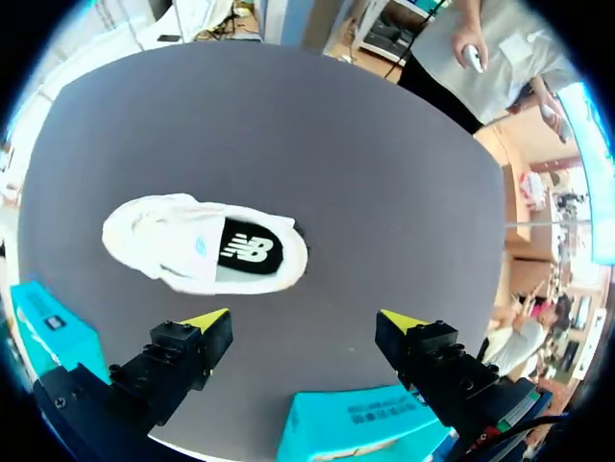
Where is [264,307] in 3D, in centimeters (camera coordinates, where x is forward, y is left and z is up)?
(27.3, 5.8, -10.2)

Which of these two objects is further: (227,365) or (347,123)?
(347,123)

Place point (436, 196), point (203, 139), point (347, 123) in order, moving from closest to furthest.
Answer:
point (203, 139)
point (347, 123)
point (436, 196)

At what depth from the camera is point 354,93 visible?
30.6 cm

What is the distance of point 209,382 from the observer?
25.1 cm

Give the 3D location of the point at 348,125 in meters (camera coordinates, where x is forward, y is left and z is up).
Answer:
(0.301, -0.072, 0.185)

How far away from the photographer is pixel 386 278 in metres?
0.31

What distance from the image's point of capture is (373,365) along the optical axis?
0.31m

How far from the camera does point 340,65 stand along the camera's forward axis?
0.990 feet

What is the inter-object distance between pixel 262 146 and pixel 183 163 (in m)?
0.12

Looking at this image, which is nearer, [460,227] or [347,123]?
[347,123]

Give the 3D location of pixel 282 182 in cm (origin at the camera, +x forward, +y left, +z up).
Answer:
(28.0, 3.3, 7.5)

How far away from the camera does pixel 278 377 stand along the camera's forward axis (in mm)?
274

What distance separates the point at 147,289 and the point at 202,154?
0.731 ft

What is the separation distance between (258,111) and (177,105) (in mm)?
151

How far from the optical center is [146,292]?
0.24m

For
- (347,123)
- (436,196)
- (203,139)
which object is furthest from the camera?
(436,196)

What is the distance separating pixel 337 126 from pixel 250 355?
390mm

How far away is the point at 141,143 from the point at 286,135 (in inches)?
9.87

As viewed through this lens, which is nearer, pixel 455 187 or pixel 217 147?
pixel 217 147

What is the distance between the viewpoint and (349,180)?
0.30 m

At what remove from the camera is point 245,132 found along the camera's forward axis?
0.27 meters

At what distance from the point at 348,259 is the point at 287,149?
18.6 cm
